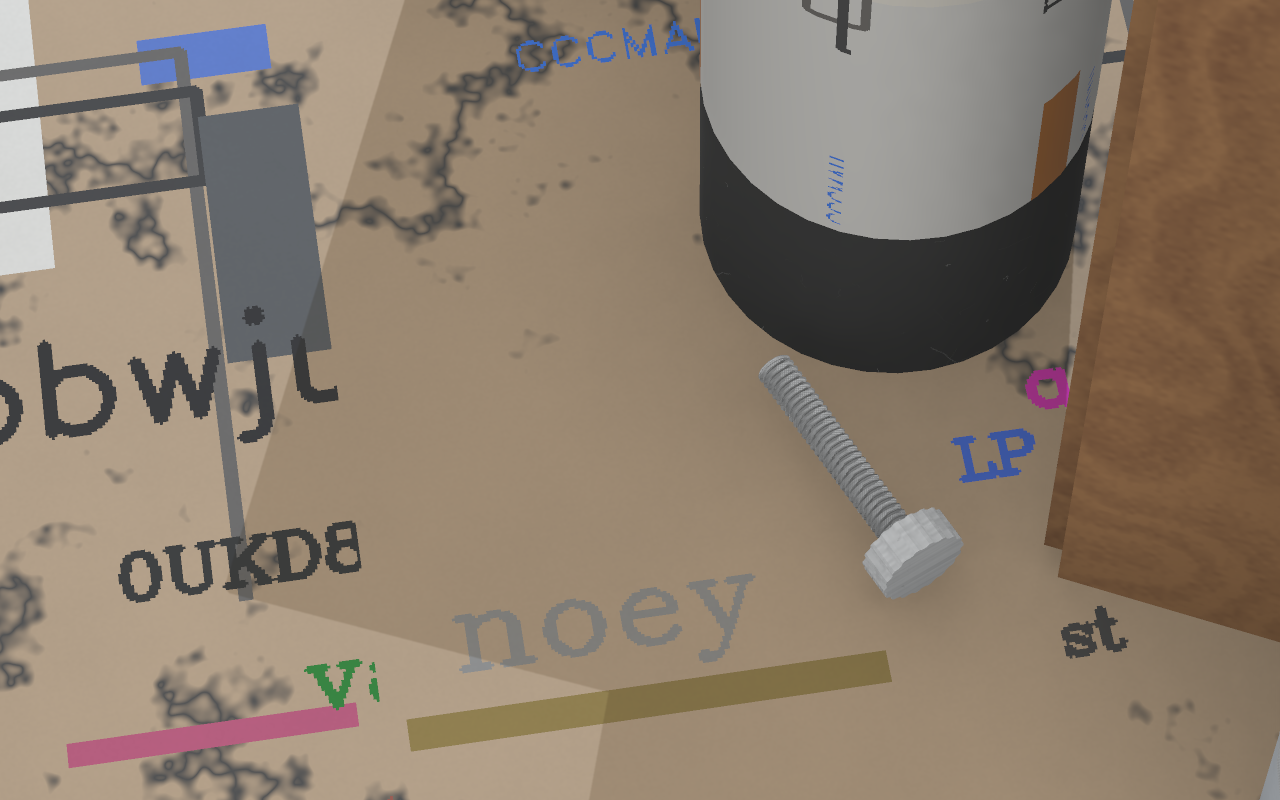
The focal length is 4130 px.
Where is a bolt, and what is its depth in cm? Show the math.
Location: (899, 534)
Endpoints: (768, 361), (933, 580)
Apparent size = sqrt((933 - 768)^2 + (580 - 361)^2) = 274 px
Physical size ≈ 4.3 cm
Depth = focal length * physical size / apparent size = 4130 * 4.3 / 274 = 64.8 cm
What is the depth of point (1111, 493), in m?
0.600
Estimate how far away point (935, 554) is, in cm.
61.9
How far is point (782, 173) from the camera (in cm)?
60.6
